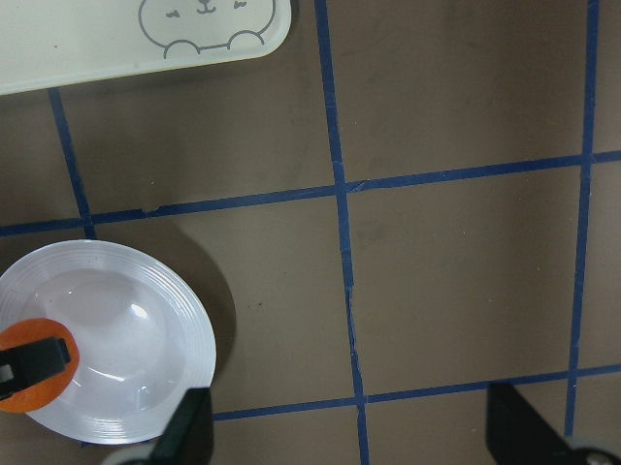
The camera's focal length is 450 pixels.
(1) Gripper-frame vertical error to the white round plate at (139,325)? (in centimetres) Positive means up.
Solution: -6.9
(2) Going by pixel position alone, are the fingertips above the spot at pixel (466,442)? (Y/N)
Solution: Y
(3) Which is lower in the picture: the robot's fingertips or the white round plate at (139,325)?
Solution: the robot's fingertips
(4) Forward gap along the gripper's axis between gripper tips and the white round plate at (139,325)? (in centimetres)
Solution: 29.3
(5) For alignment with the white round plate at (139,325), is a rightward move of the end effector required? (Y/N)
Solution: N
